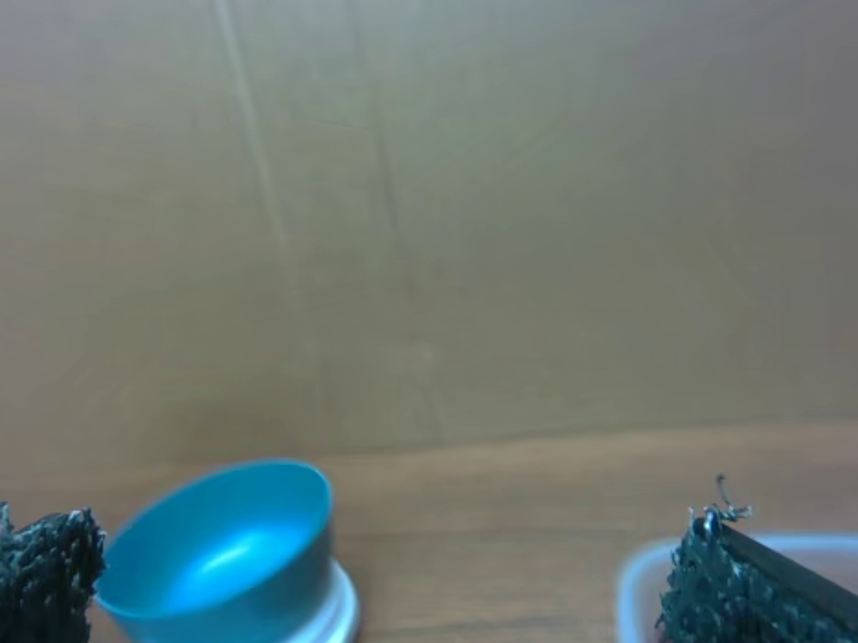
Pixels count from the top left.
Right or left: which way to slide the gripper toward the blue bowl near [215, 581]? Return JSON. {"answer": "left"}
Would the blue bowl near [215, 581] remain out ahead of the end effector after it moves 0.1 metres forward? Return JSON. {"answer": true}
